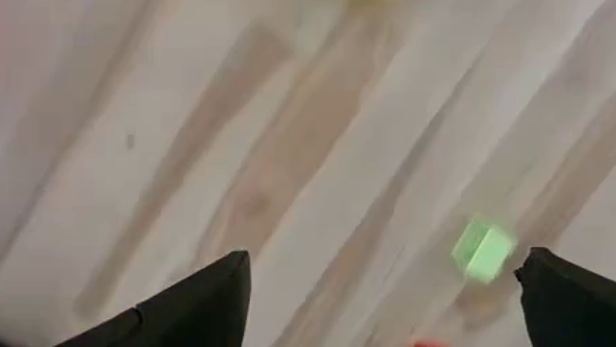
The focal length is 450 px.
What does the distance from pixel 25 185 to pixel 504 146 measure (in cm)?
31.5

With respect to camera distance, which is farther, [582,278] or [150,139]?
[150,139]

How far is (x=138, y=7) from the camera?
11.11 inches

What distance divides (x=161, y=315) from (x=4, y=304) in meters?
0.314

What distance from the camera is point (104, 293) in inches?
12.45

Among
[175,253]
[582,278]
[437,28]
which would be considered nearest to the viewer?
[582,278]

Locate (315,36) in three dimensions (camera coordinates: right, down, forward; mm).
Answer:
(5, -85, 283)

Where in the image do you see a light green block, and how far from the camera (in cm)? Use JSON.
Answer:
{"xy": [484, 247], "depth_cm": 27.3}

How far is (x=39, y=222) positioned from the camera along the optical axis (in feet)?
1.011

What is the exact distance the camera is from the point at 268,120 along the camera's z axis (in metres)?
0.293

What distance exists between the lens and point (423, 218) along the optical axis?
0.302 m

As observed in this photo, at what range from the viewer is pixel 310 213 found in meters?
0.303

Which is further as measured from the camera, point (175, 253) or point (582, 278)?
point (175, 253)

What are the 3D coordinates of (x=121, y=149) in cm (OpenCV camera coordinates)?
(-11.9, -1.5, 29.8)

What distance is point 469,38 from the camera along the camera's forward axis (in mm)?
280

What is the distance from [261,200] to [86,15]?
154mm

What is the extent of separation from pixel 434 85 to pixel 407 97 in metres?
0.020

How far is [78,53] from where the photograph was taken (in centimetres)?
28.8
